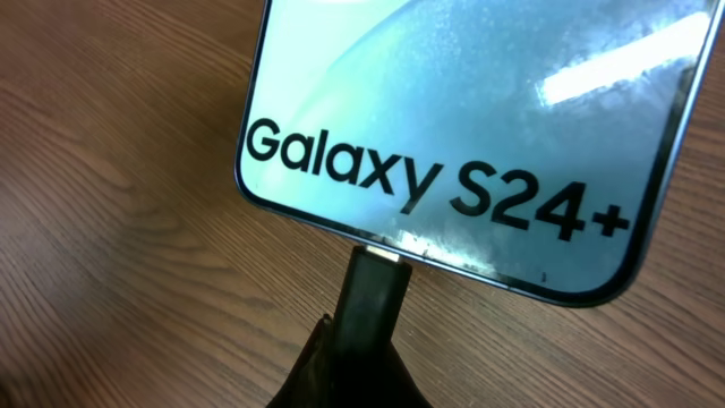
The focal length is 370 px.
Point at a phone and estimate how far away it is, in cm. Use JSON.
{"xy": [465, 125], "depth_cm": 6.1}
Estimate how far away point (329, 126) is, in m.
0.068
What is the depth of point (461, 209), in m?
0.063
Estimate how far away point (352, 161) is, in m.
0.067
